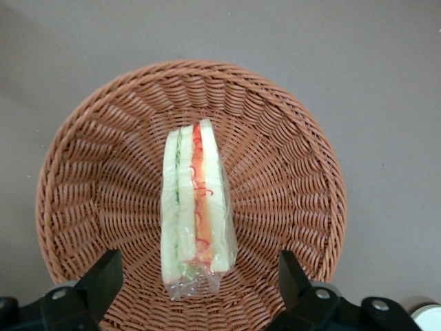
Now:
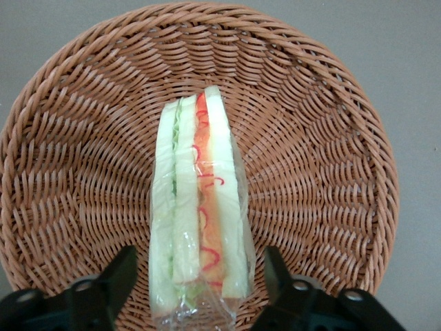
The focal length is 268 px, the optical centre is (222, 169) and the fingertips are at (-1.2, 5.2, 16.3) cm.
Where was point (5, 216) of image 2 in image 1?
[47, 219]
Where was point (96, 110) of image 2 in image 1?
[115, 136]
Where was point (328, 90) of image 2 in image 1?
[292, 123]
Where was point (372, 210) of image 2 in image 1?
[328, 213]
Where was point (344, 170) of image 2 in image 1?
[308, 183]
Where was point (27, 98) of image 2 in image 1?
[67, 129]
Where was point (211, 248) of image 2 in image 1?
[203, 239]
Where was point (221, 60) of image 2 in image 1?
[212, 98]
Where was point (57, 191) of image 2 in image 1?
[83, 199]
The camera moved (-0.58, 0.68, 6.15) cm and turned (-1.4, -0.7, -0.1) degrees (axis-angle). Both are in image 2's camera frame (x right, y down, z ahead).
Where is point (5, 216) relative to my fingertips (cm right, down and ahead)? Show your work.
In image 1: (47, 219)
Lens distortion: small
With the camera's turn undone = (47, 219) rotated by (1.4, 0.7, 0.1) degrees = (52, 212)
Disparity in x = 52 - 5 = 47 px
Pixels from centre = 52 - 222 = -170 px
Depth = (focal length * move right - pixels from centre * move ahead) / disparity = (268 * (-0.58) - (-170) * 6.15) / 47 = (-155.44 - (-1045.5)) / 47 = 890.06 / 47 = 18.9 cm
Right of the camera = (x - centre x) * depth / focal length = (5 - 222) * 18.9 / 268 = -15.3 cm
Down from the camera = (y - centre y) * depth / focal length = (216 - 169) * 18.9 / 268 = 3.3 cm
From the fingertips = (right, down, depth) - fingertips = (-15.3, 3.3, 18.9) - (-1.2, 5.2, 16.3) = (-14.1, -1.9, 2.6) cm
Between the fingers? no
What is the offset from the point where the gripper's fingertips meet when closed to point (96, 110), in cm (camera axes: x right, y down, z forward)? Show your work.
In image 1: (115, 136)
Lens distortion: small
With the camera's turn undone = (115, 136) rotated by (1.4, 0.7, 0.1) degrees = (118, 129)
Disparity in x = 118 - 96 = 22 px
Pixels from centre = 118 - 222 = -104 px
Depth = (focal length * move right - pixels from centre * move ahead) / disparity = (268 * (-0.58) - (-104) * 6.15) / 22 = (-155.44 - (-639.6)) / 22 = 484.16 / 22 = 22.0 cm
Right of the camera = (x - centre x) * depth / focal length = (96 - 222) * 22.0 / 268 = -10.3 cm
Down from the camera = (y - centre y) * depth / focal length = (110 - 169) * 22.0 / 268 = -4.8 cm
From the fingertips = (right, down, depth) - fingertips = (-10.3, -4.8, 22.0) - (-1.2, 5.2, 16.3) = (-9.1, -10.0, 5.7) cm
Between the fingers? no
